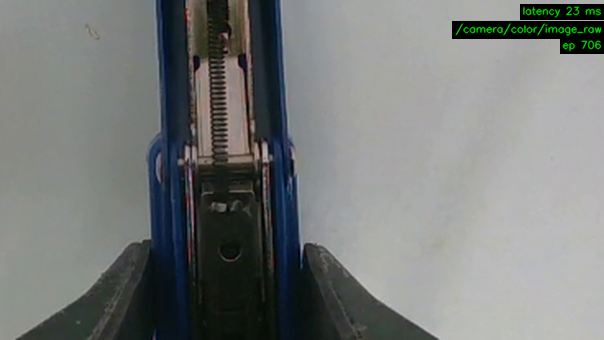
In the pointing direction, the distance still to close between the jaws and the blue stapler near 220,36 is 2.4cm.
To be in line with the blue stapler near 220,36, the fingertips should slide 0.2cm to the left.
